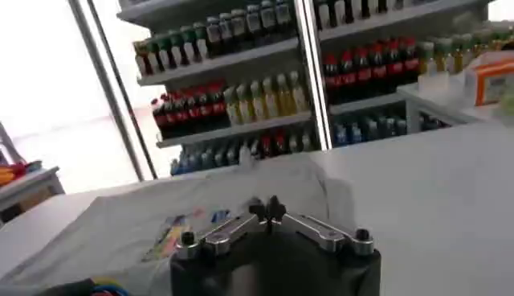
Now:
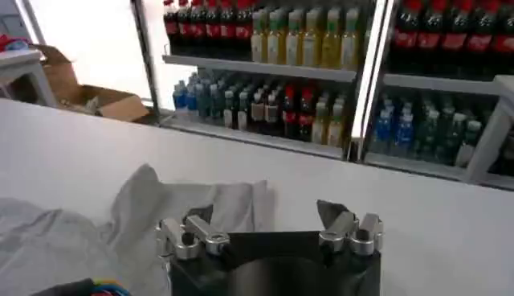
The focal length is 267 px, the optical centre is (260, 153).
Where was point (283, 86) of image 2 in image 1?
[258, 139]
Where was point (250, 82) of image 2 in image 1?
[232, 143]
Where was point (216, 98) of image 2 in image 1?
[207, 163]
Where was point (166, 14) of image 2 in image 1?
[154, 111]
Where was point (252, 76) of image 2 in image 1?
[231, 140]
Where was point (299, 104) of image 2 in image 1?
[276, 148]
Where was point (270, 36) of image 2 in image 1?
[240, 104]
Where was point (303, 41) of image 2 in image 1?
[265, 101]
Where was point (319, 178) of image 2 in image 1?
[316, 159]
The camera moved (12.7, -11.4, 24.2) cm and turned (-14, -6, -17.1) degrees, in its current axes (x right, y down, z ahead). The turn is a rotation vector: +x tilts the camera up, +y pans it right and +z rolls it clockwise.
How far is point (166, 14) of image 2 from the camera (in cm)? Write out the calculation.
Same point in image 1: (154, 111)
Lens distortion: small
Without the rotation = (154, 111) rotated by (14, 6, 17.1) degrees = (205, 16)
Disparity in x = 205 - 166 = 39 px
Pixels from centre = 205 - 260 = -55 px
Depth = (focal length * move right - pixels from centre * move ahead) / disparity = (267 * 12.7 - (-55) * 24.2) / 39 = (3390.9 - (-1331)) / 39 = 4721.9 / 39 = 121.1 cm
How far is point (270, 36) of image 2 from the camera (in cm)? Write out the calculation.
Same point in image 1: (240, 104)
Lens distortion: small
Without the rotation = (240, 104) rotated by (14, 6, 17.1) degrees = (294, 33)
Disparity in x = 294 - 270 = 24 px
Pixels from centre = 294 - 260 = 34 px
Depth = (focal length * move right - pixels from centre * move ahead) / disparity = (267 * 12.7 - 34 * 24.2) / 24 = (3390.9 - 822.8) / 24 = 2568.1 / 24 = 107.0 cm
